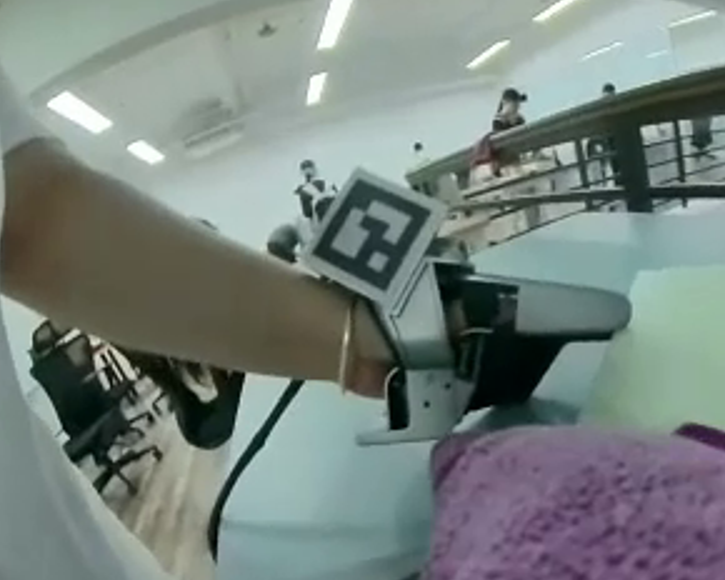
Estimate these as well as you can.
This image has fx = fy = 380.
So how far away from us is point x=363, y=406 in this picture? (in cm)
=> Approx. 37.6cm
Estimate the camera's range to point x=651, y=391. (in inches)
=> Approx. 5.9in
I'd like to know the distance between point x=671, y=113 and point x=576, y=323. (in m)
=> Approx. 0.716m
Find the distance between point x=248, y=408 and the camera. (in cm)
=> Approx. 50.0cm
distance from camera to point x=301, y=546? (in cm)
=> Approx. 22.9cm
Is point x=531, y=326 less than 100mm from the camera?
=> No
